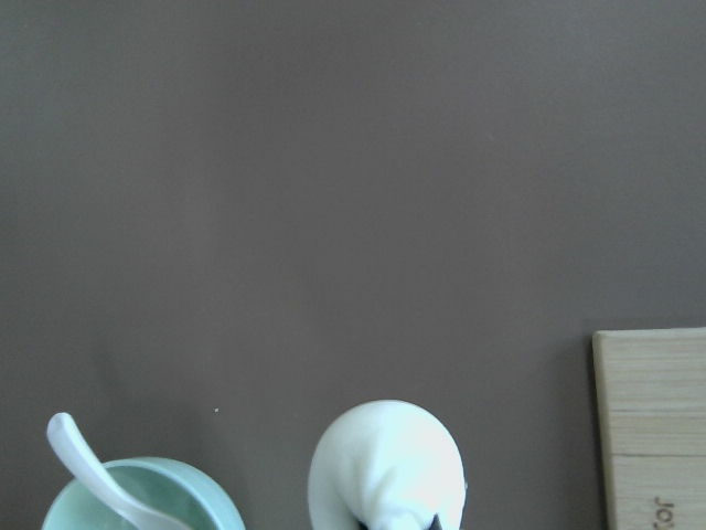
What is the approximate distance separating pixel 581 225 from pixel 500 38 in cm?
12.4

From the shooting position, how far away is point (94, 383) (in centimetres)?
36.6

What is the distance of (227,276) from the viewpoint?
1.132 feet

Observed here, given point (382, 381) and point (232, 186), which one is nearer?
point (382, 381)

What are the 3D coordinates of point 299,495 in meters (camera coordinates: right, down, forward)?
(-0.035, 0.147, 0.324)

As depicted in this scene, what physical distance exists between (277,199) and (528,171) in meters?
0.159

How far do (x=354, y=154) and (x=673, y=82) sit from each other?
187mm

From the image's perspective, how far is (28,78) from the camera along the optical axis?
397 millimetres

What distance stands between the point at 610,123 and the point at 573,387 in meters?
0.152

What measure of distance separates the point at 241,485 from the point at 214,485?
0.105ft

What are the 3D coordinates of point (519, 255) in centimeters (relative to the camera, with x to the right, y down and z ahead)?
(9.7, -0.5, 30.0)

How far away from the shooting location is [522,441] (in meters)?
0.293

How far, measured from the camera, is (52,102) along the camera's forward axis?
1.278 feet

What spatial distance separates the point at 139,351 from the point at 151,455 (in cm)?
7.2

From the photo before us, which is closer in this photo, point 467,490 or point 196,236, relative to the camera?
point 467,490

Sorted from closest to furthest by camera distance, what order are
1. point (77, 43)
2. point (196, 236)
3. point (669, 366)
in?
point (669, 366), point (196, 236), point (77, 43)

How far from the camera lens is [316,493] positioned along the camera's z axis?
153 mm

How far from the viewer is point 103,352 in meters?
0.366

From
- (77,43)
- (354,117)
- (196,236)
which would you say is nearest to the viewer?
(354,117)

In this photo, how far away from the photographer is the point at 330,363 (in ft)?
1.063

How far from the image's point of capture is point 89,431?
0.364 meters

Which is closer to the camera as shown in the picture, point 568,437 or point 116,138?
point 568,437

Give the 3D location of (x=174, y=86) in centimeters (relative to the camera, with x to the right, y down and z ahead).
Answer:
(-12.8, -12.6, 36.4)
